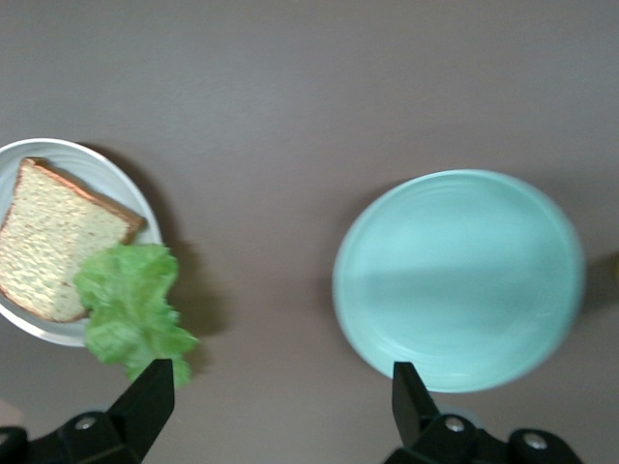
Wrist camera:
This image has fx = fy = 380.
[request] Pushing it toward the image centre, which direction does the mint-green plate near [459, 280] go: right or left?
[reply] left
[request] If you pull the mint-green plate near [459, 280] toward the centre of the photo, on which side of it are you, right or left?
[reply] left
